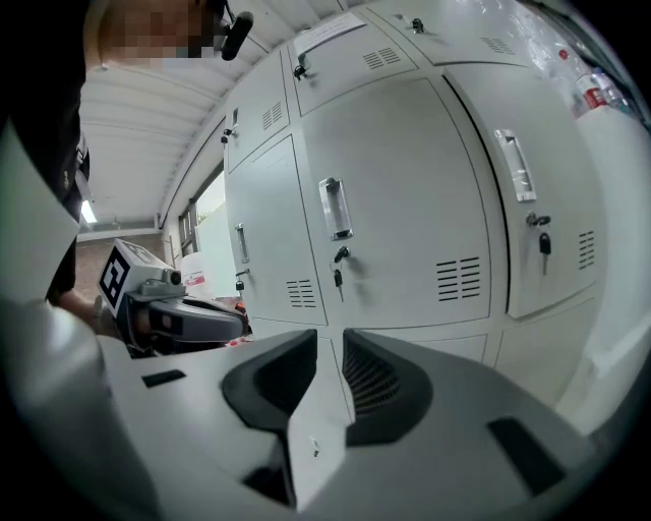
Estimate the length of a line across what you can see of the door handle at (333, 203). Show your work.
Real span ≈ 11.3 cm
Opposite edges: (328, 178), (342, 239)
Apparent span = √((342 - 328)² + (239 - 178)²) = 63 px
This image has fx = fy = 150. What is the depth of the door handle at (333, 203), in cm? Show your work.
Depth = focal length × real span / apparent span = 150 × 11.3 / 63 = 26.9 cm
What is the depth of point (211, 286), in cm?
113.3
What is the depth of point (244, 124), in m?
0.36
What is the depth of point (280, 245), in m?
0.34
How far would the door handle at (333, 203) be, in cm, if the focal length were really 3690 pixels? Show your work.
Depth = focal length × real span / apparent span = 3690 × 11.3 / 63 = 661.9 cm
